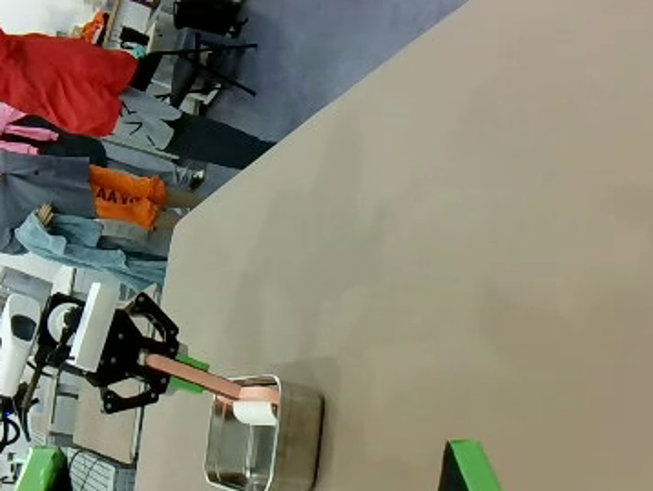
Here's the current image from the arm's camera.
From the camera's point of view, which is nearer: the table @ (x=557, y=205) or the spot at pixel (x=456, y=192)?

The table @ (x=557, y=205).

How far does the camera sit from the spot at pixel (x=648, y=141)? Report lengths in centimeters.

About 39.5 cm.

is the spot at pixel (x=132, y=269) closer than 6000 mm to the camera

Yes.

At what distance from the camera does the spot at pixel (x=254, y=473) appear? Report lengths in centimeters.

About 74.4 cm.

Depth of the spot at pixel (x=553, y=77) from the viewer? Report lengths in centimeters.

About 48.5 cm.

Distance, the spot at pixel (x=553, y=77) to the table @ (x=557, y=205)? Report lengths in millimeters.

About 106 mm.

